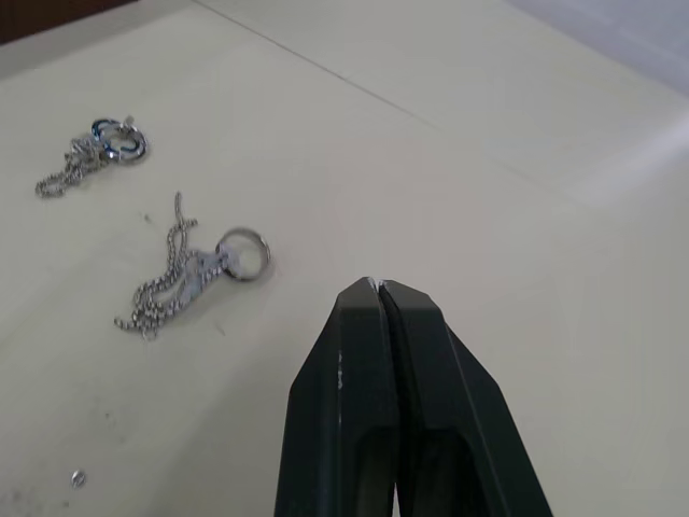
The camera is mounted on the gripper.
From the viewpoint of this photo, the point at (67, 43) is 8 inches away.
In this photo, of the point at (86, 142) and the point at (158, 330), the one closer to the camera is the point at (158, 330).
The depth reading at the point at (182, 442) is 5 inches.
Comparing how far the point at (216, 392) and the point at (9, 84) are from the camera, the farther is the point at (9, 84).
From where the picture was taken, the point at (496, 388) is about 3 inches away.
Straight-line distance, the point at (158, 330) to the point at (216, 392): 1 inch.
